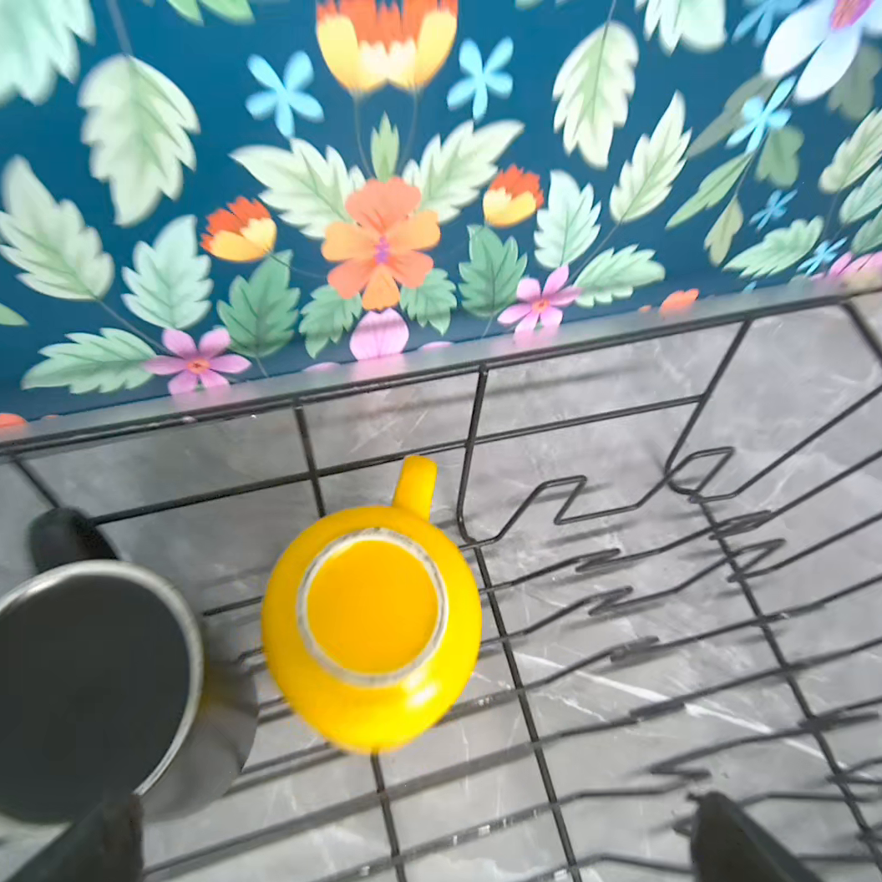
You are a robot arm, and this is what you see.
In the photo, the rack at 776,620 appears, relative to the yellow mug, more to the right.
the rack at 776,620 is the destination; in depth from the camera, the yellow mug goes farther
